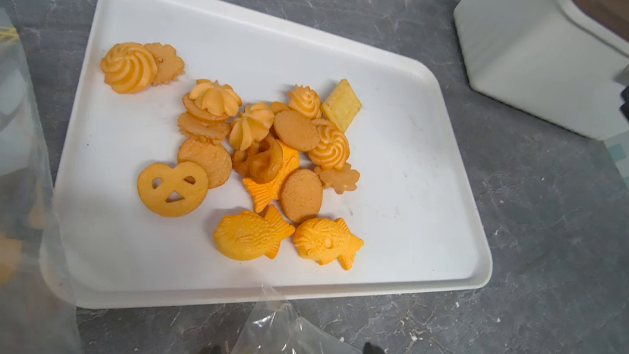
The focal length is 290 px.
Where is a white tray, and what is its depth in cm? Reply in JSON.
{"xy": [140, 258], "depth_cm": 19.8}
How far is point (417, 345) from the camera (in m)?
0.252
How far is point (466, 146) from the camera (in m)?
0.381
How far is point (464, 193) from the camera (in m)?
0.335
